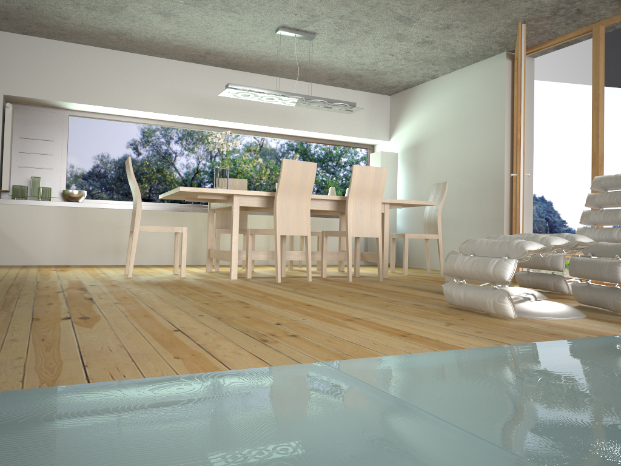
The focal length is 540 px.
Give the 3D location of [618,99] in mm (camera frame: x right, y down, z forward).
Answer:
(2775, -1058, 4837)

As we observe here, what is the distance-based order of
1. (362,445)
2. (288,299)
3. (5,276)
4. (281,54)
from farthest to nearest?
1. (281,54)
2. (5,276)
3. (288,299)
4. (362,445)

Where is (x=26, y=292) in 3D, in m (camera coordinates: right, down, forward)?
(-1.74, 0.46, 3.29)

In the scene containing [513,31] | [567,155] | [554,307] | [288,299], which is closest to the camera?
[554,307]

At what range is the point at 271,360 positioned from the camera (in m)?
1.67

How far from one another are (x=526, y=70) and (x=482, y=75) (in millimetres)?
471

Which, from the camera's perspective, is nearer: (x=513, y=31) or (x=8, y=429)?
(x=8, y=429)

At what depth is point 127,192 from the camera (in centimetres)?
657

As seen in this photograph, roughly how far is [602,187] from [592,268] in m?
1.82

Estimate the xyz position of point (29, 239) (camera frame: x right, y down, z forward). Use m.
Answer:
(-2.99, 0.25, 5.71)

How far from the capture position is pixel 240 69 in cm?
674

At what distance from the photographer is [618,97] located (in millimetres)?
4841

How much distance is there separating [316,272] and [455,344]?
3.82 m

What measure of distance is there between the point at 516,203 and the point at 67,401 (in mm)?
4551

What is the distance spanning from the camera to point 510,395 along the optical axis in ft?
4.44

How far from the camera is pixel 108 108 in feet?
20.1

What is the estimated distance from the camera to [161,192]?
675 cm

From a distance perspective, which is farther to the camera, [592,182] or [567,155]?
[567,155]

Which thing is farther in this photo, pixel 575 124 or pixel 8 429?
pixel 575 124

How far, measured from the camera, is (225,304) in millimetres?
2962

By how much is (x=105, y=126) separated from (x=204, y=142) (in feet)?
3.99

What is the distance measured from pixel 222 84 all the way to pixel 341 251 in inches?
102

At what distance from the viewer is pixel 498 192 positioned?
587 cm
